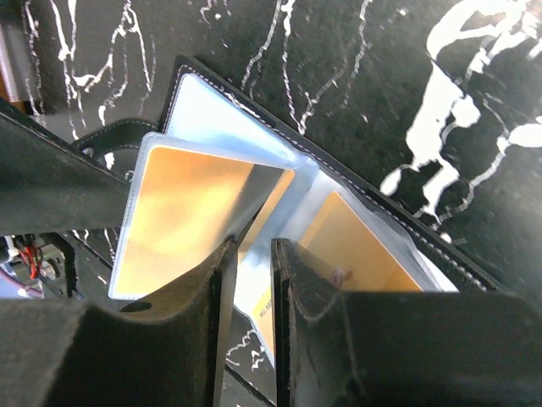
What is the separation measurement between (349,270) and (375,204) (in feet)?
0.084

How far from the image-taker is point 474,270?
0.368 feet

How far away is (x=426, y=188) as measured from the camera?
11.4cm

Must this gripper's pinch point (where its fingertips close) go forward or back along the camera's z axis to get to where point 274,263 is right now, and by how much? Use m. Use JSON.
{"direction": "back", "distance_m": 0.029}

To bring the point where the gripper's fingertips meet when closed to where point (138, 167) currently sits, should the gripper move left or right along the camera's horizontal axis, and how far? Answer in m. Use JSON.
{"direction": "left", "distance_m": 0.036}

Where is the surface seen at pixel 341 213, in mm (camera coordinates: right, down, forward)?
(26, 2, 122)

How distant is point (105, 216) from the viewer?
124 mm

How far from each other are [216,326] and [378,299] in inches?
2.64

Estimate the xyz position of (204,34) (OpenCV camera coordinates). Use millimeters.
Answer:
(-29, -74, 142)

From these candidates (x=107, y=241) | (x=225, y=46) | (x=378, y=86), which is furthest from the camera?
(x=107, y=241)

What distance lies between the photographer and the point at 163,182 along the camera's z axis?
11.7cm

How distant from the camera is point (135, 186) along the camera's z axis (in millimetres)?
115

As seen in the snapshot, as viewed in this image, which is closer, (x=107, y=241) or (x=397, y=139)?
(x=397, y=139)

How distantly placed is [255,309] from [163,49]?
136 mm

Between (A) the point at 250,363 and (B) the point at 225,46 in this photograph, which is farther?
(A) the point at 250,363

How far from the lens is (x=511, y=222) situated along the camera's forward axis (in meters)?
0.104

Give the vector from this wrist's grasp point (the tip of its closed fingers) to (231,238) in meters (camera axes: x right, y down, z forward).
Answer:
(-0.010, -0.003, -0.001)

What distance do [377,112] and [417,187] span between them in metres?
0.030

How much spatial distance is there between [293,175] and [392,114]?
0.138 feet

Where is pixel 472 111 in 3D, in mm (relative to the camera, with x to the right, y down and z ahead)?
(61, -29, 100)

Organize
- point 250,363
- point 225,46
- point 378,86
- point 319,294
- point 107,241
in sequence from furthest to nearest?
point 107,241, point 250,363, point 225,46, point 378,86, point 319,294

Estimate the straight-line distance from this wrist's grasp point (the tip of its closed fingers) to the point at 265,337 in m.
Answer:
0.059

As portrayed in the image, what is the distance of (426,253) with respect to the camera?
116 mm

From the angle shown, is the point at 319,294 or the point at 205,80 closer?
the point at 319,294

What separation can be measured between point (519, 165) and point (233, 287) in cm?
11.0

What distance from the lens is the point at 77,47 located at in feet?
0.625

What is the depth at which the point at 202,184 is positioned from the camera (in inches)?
5.01
